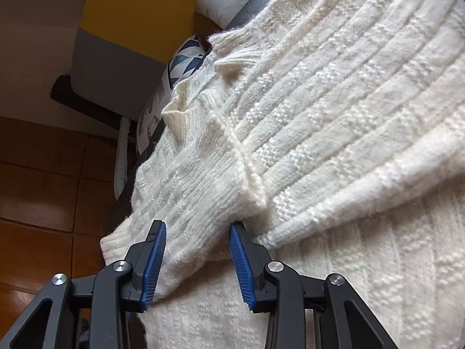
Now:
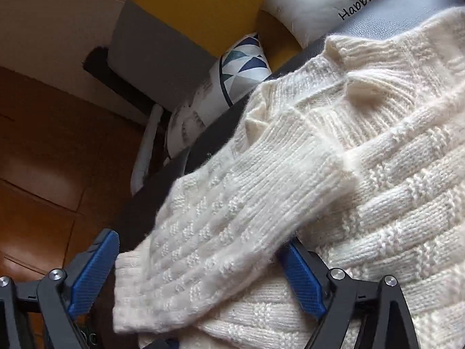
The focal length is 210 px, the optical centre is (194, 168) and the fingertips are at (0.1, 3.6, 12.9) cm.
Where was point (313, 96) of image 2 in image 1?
[207, 83]
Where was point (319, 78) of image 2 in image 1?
[212, 69]
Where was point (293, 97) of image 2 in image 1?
[198, 87]
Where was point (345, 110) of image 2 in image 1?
[221, 86]
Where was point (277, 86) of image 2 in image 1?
[189, 82]
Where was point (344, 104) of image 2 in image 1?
[221, 82]
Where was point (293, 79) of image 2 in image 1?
[198, 74]
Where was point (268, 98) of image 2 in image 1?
[184, 93]
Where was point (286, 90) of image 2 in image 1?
[194, 83]
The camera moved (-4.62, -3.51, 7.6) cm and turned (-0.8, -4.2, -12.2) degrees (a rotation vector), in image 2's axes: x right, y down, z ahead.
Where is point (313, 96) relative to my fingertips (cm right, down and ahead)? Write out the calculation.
Same point in image 1: (207, 83)
Lens distortion: too large to triangulate
Estimated depth ≈ 14.6 cm
Right of the camera ≈ 9.8 cm
Down from the camera ≈ -5.9 cm
Offset = (right, down, depth) - fingertips = (9.8, -5.9, 14.6) - (0.1, 3.6, 12.9) = (9.7, -9.5, 1.7) cm
If I closed now, would that point be between the fingertips? no
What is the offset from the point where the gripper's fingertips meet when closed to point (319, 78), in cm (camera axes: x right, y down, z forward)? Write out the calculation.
Same point in image 1: (212, 69)
Lens distortion: too large to triangulate
Estimated depth ≈ 14.5 cm
Right of the camera ≈ 10.7 cm
Down from the camera ≈ -7.7 cm
Offset = (right, down, depth) - fingertips = (10.7, -7.7, 14.5) - (0.1, 3.6, 12.9) = (10.6, -11.3, 1.6) cm
If I closed now, would that point be between the fingertips? no
